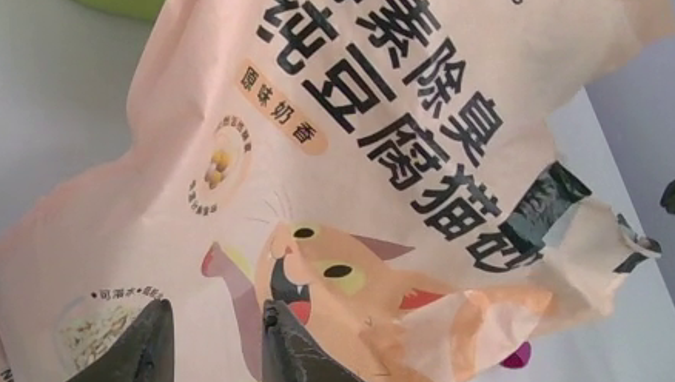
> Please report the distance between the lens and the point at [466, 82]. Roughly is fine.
approx. 26 centimetres
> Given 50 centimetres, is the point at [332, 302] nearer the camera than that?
yes
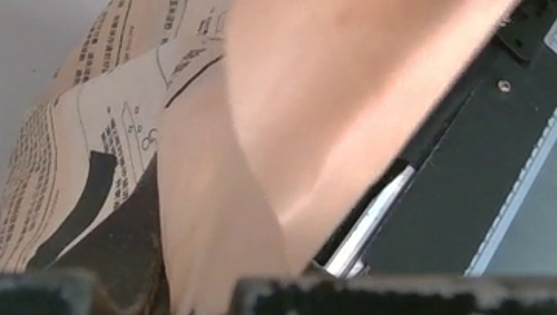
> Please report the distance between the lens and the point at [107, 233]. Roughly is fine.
approx. 9 centimetres
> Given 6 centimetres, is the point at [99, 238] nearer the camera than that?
no
